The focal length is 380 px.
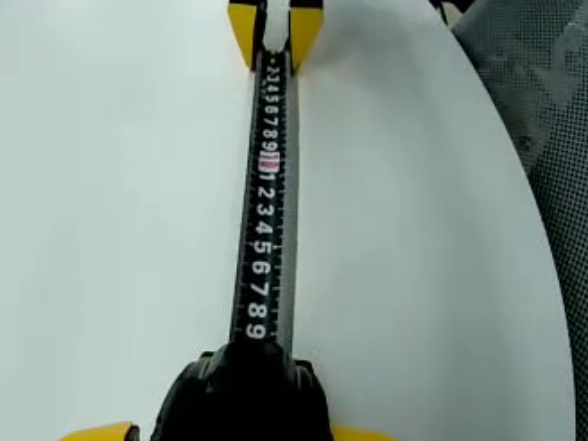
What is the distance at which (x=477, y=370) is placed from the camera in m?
0.164

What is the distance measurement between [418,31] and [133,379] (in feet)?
1.177

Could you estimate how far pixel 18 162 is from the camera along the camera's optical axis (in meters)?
0.216

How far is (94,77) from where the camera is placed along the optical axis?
0.866 feet

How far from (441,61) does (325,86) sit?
0.119 m

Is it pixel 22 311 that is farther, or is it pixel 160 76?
pixel 160 76

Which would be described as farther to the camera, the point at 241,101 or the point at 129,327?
the point at 241,101

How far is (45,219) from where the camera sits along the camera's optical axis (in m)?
0.192

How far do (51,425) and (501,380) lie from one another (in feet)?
0.735

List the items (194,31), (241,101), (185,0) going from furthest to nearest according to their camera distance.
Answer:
(185,0) > (194,31) > (241,101)

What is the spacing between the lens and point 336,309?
17.6cm

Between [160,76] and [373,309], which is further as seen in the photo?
[160,76]

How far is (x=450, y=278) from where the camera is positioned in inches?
7.42

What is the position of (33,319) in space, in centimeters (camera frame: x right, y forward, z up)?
(-13.5, 16.0, -5.1)

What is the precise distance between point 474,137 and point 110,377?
268mm

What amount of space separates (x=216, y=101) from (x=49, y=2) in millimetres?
362

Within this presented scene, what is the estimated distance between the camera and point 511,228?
0.682ft

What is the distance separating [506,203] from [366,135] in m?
0.101

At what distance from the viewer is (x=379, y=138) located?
9.28 inches

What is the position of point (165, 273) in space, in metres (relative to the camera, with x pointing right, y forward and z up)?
(-0.063, 0.180, -0.026)

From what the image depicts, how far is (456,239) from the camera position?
0.201 m

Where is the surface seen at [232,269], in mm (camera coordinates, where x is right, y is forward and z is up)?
(-30, 183, -24)

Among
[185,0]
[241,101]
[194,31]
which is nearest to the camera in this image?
[241,101]
